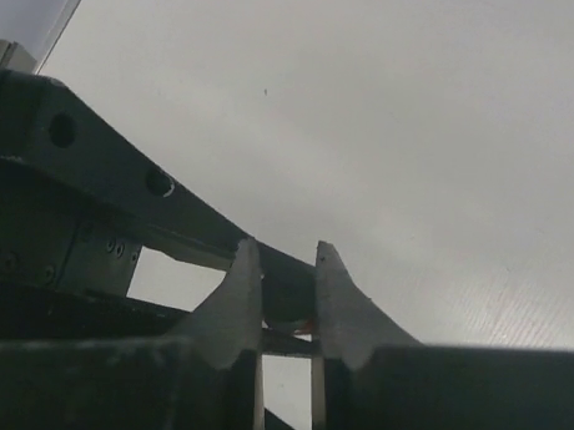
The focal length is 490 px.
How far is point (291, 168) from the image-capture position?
0.49m

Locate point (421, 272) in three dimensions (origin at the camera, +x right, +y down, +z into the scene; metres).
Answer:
(0.122, 0.052, 0.442)

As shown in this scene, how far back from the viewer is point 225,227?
0.505 feet

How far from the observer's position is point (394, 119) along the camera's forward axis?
18.38 inches

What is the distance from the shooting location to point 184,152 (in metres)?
0.53

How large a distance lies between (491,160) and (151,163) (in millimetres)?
376

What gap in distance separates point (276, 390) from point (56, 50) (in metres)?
0.49

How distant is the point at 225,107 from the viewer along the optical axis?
52.4 cm

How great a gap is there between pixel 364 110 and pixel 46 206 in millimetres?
389

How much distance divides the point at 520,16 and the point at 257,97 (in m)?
0.27

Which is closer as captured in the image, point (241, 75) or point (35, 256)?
point (35, 256)

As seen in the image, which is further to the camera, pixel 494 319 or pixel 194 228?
pixel 494 319

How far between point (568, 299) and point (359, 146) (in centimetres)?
22.6

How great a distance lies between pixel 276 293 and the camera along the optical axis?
0.15 metres

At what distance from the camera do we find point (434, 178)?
449mm

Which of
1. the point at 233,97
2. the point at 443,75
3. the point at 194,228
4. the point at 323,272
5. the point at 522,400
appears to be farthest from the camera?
the point at 233,97

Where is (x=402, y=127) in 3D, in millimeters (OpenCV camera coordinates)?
(111, -84, 464)

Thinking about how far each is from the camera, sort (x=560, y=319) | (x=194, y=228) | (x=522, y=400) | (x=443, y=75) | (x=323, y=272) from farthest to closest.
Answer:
(x=443, y=75), (x=560, y=319), (x=194, y=228), (x=323, y=272), (x=522, y=400)

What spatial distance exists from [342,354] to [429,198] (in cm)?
40.2

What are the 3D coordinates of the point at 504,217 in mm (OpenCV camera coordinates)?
(193, 2, 427)

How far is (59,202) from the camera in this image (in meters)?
0.13

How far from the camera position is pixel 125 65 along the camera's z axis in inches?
22.55

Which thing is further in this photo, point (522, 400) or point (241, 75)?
point (241, 75)
